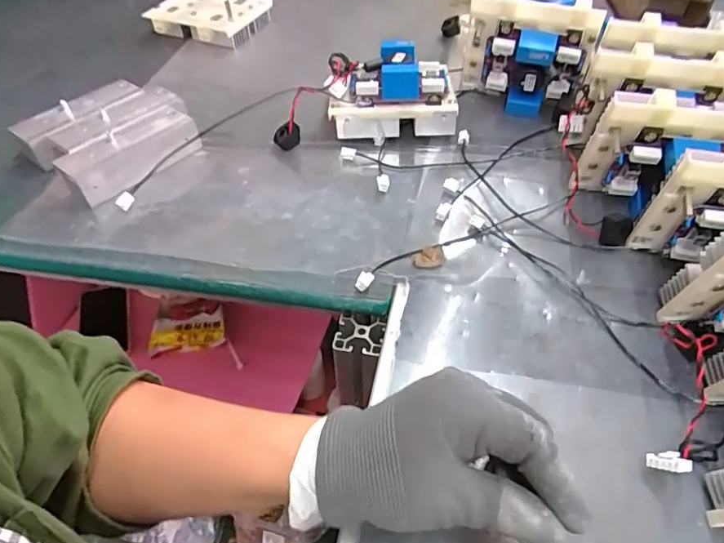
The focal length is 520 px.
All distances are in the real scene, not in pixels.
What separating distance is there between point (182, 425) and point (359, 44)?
69.5 centimetres

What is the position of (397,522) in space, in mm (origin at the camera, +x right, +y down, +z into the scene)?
(16, 117, 234)

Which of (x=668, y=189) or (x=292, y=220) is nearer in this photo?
(x=668, y=189)

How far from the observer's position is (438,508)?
227 millimetres

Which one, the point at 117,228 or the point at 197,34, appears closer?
the point at 117,228

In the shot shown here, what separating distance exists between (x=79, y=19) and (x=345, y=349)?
2.244ft

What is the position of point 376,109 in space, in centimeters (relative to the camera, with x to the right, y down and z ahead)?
(1.6, -16.1, 52.9)

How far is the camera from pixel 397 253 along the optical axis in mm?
439

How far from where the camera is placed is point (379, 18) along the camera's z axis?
2.611 ft

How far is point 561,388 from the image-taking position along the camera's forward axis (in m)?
0.346

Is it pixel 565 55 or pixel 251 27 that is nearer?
pixel 565 55

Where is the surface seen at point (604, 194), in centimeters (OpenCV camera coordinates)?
(22.4, -7.0, 47.1)

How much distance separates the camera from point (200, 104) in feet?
1.989

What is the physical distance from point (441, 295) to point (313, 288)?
0.334ft

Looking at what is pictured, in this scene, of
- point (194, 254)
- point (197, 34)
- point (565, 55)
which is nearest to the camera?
point (194, 254)

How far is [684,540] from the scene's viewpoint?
27.8 centimetres

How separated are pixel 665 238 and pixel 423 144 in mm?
251

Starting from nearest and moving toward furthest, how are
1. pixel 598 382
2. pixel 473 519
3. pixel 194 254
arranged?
pixel 473 519 < pixel 598 382 < pixel 194 254

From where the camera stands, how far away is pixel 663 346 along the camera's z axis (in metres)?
0.373

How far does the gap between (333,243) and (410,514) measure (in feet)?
0.857

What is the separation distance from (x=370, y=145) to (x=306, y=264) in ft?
0.589

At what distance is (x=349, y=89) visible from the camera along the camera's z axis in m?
0.539

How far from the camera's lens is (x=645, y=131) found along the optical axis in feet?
1.315
